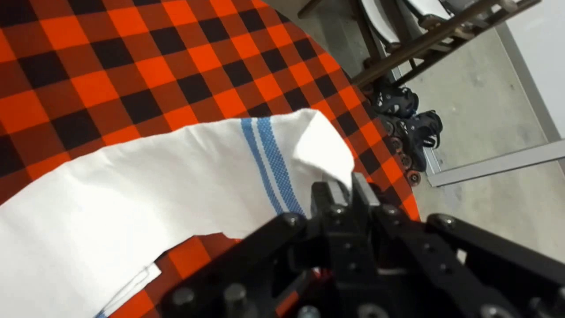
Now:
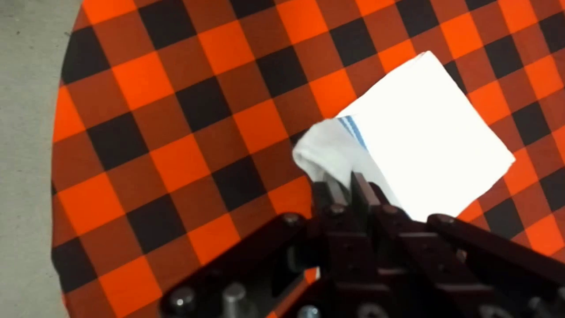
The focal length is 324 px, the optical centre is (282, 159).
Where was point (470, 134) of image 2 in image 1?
[135, 236]
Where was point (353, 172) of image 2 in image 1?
moved
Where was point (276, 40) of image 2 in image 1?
out of view
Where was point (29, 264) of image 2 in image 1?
out of view
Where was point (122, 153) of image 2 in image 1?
out of view
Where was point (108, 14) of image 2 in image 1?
out of view
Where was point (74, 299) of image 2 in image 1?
out of view
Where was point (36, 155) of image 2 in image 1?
out of view
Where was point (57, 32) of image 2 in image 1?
out of view
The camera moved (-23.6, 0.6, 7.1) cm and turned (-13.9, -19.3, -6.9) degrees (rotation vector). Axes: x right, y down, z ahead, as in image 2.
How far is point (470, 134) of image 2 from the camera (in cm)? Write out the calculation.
In image 1: (135, 236)
Lens distortion: small
With the camera's turn undone = (135, 236) rotated by (13.9, 19.3, 6.9) degrees = (252, 142)
Disparity in x = 252 - 470 = -218 px
Pixels from centre = 252 - 282 = -30 px
Depth = (focal length * move right - pixels from centre * move ahead) / disparity = (324 * (-23.6) - (-30) * 7.1) / (-218) = (-7646.4 - (-213)) / (-218) = -7433.4 / (-218) = 34.1 cm
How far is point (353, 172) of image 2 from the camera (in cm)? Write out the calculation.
In image 1: it moved, so can't triangulate
Depth by eye ~ 16.9 cm
